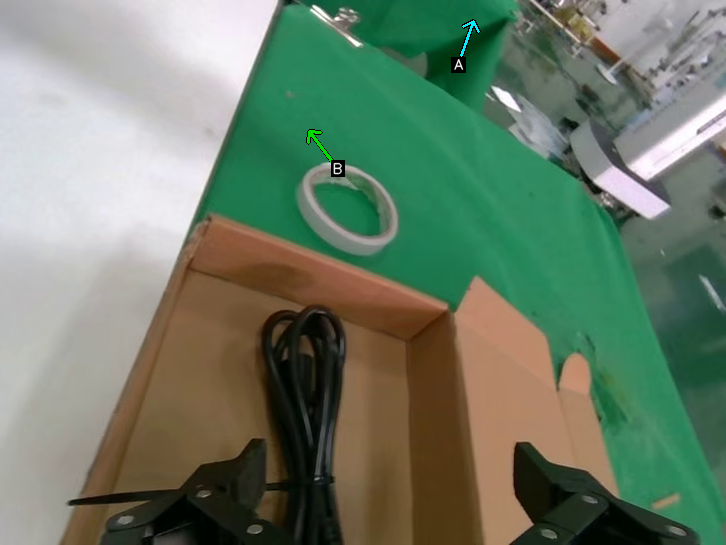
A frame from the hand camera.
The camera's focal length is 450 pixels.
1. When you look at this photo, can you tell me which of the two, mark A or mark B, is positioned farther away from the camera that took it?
mark A
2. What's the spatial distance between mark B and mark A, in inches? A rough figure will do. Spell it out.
thirty-seven inches
